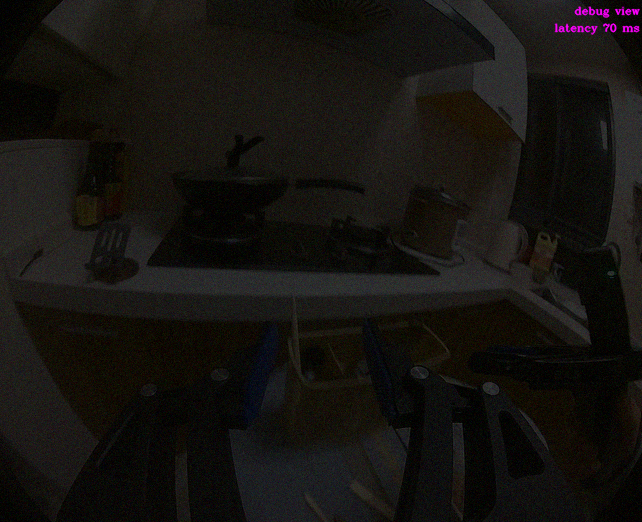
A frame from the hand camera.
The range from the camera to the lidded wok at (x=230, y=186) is 46.2 cm.
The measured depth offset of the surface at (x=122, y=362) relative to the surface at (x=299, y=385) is 13.0 cm.
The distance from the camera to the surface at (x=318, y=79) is 75.4 cm.
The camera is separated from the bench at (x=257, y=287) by 38.8 cm.
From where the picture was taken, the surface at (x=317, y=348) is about 25.9 cm away.
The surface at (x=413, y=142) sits 100.3 cm from the camera.
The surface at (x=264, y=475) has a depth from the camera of 20.3 cm.
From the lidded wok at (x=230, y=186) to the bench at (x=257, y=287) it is 22.6 cm.
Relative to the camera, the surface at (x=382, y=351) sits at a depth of 8.9 cm.
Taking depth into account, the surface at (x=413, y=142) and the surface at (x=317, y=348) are 109.4 cm apart.
